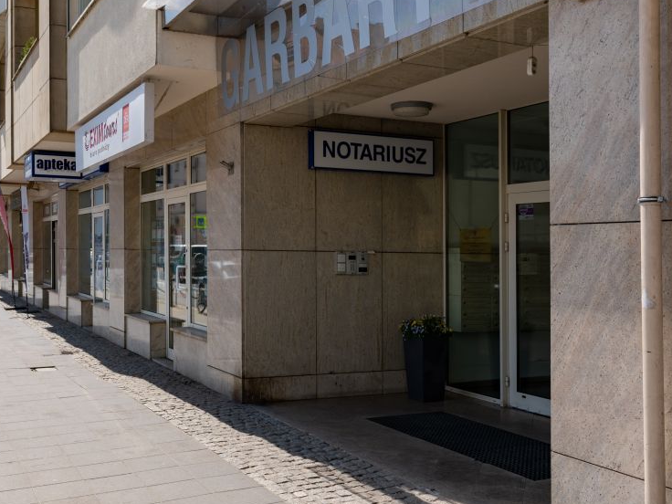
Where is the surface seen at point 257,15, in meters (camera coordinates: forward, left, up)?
(8.06, 0.80, 2.39)

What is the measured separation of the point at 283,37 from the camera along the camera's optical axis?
7.60 m

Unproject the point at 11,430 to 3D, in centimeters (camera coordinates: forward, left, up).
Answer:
(768, 311, -171)

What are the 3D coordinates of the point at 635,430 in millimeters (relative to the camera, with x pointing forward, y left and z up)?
(4164, -1460, -869)

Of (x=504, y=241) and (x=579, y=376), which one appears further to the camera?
(x=504, y=241)

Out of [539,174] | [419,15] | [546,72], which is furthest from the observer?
[539,174]

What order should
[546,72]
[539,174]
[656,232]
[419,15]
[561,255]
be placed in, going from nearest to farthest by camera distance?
[656,232] < [561,255] < [419,15] < [546,72] < [539,174]

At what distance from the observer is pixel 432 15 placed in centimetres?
555

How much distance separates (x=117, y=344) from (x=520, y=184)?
8028 millimetres

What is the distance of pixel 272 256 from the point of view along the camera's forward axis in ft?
29.3

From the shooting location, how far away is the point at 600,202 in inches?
171

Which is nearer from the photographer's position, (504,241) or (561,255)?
(561,255)

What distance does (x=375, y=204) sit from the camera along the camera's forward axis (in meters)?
9.52

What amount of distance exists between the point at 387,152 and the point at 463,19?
4133 millimetres

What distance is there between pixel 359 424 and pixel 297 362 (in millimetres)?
1308

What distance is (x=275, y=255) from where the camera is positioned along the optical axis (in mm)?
8941

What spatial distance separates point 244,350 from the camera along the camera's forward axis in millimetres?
8834

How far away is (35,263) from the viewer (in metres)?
22.8

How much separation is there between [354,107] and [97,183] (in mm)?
8840

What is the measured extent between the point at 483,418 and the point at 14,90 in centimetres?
1373

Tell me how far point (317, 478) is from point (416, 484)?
2.43 feet

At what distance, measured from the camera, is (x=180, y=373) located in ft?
35.1
